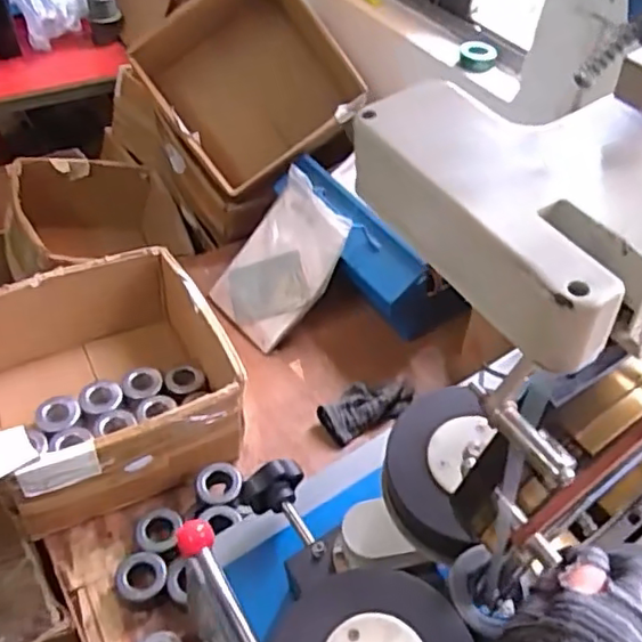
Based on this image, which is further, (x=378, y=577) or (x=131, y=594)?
(x=131, y=594)

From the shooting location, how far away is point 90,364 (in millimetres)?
1112

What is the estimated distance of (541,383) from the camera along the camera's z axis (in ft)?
1.265

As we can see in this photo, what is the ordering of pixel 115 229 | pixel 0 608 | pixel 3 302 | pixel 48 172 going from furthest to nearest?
pixel 115 229
pixel 48 172
pixel 0 608
pixel 3 302

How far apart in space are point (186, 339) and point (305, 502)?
466 millimetres

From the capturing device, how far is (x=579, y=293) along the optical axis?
0.182 metres

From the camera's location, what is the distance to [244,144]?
4.764ft

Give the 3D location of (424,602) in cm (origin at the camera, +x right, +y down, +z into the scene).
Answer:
(6.9, 18.7, 46.1)

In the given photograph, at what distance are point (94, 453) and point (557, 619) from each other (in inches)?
23.10

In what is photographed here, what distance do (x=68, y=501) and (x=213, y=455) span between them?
19.9cm

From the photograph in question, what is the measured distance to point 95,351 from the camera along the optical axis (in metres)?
1.116

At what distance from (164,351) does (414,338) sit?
43.1cm

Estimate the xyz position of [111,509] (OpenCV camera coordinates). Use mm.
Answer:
(-281, 251, 918)

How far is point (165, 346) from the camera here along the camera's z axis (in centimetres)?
114.1

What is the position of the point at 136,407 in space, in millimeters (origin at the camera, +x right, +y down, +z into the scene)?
(-275, 128, 1014)

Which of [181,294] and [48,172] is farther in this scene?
[48,172]

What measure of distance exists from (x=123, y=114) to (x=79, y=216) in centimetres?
33.1

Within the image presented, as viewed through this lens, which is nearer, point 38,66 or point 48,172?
point 48,172

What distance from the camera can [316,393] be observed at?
3.646 feet

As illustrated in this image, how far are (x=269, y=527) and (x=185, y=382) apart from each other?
1.280 feet

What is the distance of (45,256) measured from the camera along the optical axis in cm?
121.3

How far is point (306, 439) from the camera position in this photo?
1.056 metres

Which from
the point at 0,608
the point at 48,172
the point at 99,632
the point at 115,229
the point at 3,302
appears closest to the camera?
the point at 99,632
